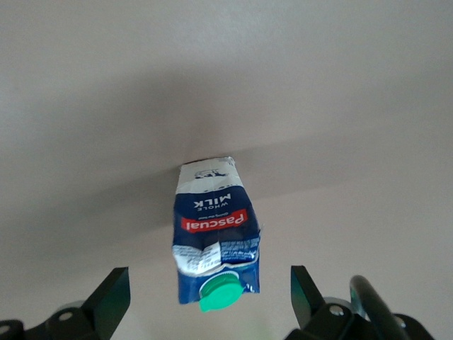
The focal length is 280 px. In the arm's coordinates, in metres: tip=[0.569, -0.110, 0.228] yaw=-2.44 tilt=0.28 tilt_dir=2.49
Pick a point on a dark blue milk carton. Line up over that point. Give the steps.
Dark blue milk carton: at (216, 240)
Going straight down, the gripper lands at: (207, 151)
Offset right in the picture ≈ 0.005 m
Offset up in the picture ≈ -0.005 m
Picture right, in the arm's axes = (cos(yaw), sin(yaw)) = (cos(-2.44), sin(-2.44)) = (-0.764, -0.645)
Picture up, in the arm's axes = (-sin(yaw), cos(yaw)) = (0.645, -0.764)
Move = offset right × picture right + offset up × picture up = 0.005 × (-0.764, -0.645) + (-0.005) × (0.645, -0.764) = (-0.007, 0.001) m
Goal = tip + move = (0.569, -0.110) + (-0.007, 0.001) = (0.562, -0.109) m
Distance to move = √((-0.007)² + 0.001²) = 0.007 m
Lined up already (within 0.02 m)? 0.007 < 0.02, so yes
